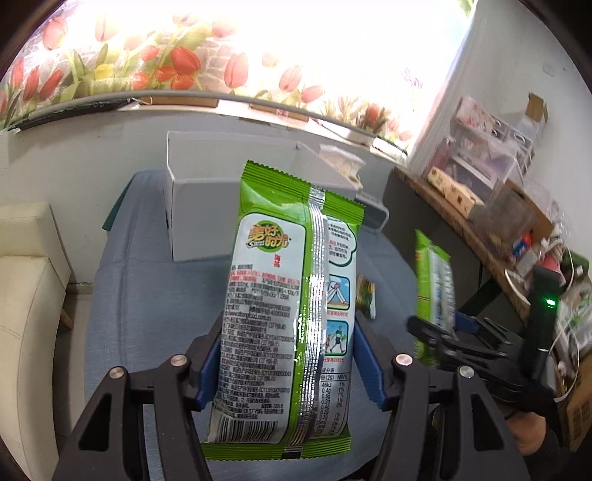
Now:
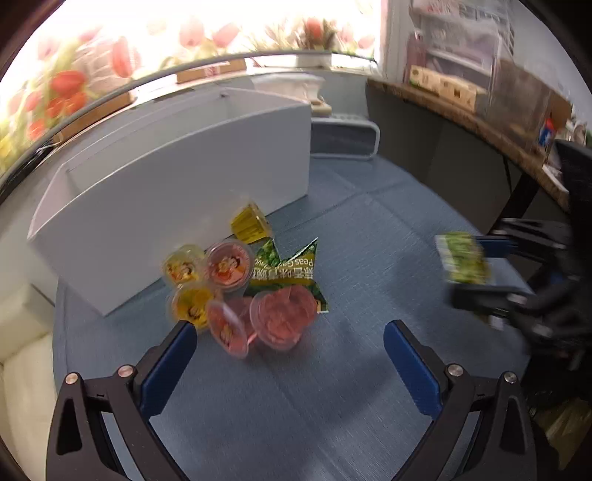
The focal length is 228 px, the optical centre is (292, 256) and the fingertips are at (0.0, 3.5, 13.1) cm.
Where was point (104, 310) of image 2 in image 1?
[177, 257]
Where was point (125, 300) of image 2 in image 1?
[196, 258]
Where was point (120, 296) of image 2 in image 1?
[196, 254]
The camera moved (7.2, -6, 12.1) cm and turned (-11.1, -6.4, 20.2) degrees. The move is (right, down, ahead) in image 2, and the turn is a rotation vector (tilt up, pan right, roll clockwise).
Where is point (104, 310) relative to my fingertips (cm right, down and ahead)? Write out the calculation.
Match in image 1: (177, 257)
Lens distortion: too large to triangulate
Depth ≈ 16.9 cm
Right of the camera ≈ -19.2 cm
Down from the camera ≈ 5.5 cm
From the fingertips = (right, down, depth) - fingertips = (-19.2, 5.5, 16.9) - (0.0, 3.5, 13.1) = (-19.2, 2.0, 3.8) cm
If I closed now, would that point be between the fingertips? no
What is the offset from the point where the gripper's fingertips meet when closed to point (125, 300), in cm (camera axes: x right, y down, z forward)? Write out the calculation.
Match in image 1: (196, 258)
Lens distortion: too large to triangulate
Depth ≈ 18.3 cm
Right of the camera ≈ -17.0 cm
Down from the camera ≈ 4.5 cm
From the fingertips = (right, down, depth) - fingertips = (-17.0, 4.5, 18.3) - (0.0, 3.5, 13.1) = (-17.0, 1.0, 5.2) cm
If I closed now, would that point be between the fingertips? no
